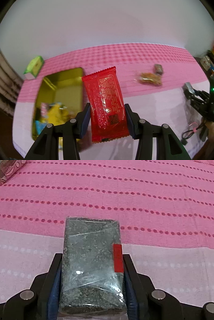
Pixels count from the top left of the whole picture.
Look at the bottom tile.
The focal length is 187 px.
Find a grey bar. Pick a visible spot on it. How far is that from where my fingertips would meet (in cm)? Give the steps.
Where the fingertips would meet: pixel (93, 264), depth ≈ 12.9 cm
Grey bar: pixel (91, 264), depth ≈ 9.8 cm
Ahead = object depth - fingertip depth = 9.8 - 12.9 = -3.1 cm
Right of the fingertips ≈ -0.2 cm
Down from the fingertips ≈ -0.8 cm
Straight-line distance = sqrt(ahead^2 + right^2 + down^2) = sqrt((-3.1)^2 + (-0.2)^2 + (-0.8)^2) = 3.2 cm
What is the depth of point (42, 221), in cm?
15.0
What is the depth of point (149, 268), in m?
0.124
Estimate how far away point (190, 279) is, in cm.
11.7
